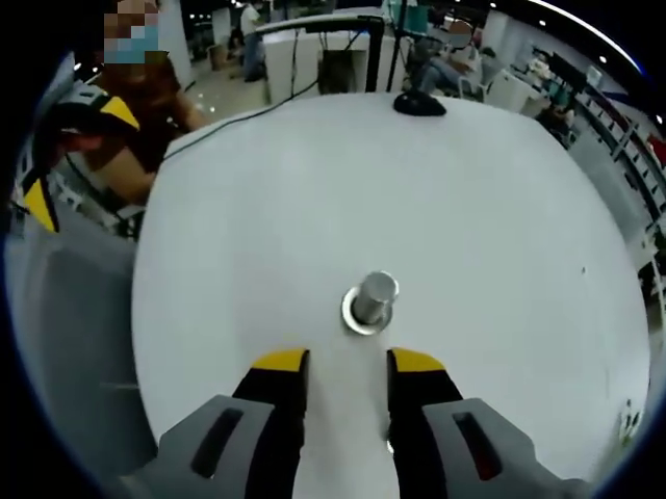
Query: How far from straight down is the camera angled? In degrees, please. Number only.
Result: 29
